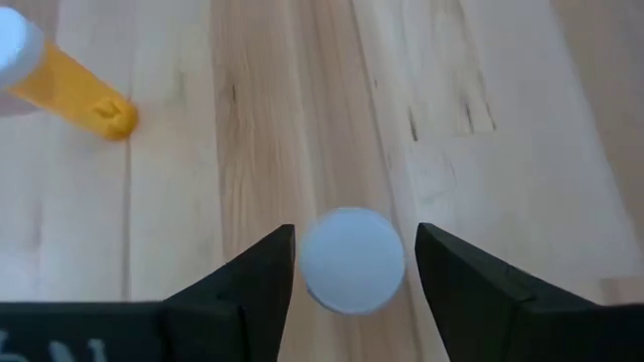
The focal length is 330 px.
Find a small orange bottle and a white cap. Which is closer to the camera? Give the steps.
Small orange bottle: at (45, 78), depth ~ 11.5 cm
White cap: at (352, 255), depth ~ 8.1 cm
Compare the depths: 8.1 < 11.5
Closer: white cap
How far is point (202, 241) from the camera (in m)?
0.147
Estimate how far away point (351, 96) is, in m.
0.159
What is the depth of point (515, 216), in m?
0.140
